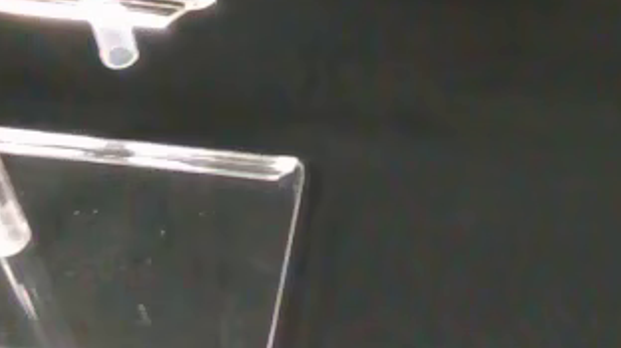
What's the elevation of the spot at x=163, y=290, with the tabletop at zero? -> approx. 0.0 cm
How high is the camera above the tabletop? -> approx. 38.6 cm
